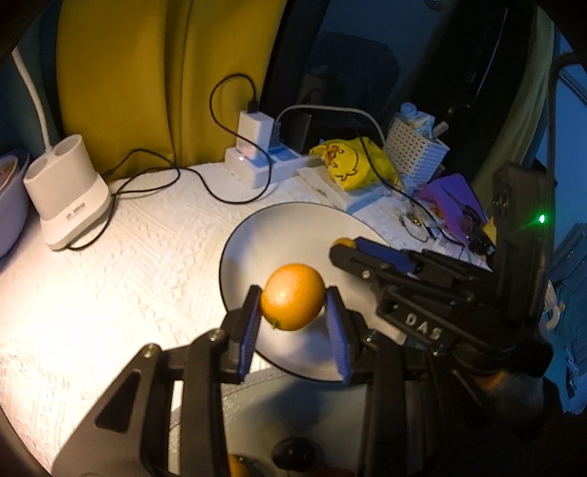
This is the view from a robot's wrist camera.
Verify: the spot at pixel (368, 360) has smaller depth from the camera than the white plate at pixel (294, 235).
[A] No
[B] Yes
B
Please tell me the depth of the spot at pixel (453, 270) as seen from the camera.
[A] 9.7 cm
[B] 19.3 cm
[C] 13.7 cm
C
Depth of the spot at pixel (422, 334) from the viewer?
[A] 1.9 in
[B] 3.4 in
B
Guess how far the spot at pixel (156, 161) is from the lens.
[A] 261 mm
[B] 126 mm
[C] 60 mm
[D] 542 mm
A
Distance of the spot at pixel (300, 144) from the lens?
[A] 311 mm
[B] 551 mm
A
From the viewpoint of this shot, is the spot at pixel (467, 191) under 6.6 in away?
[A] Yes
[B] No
B
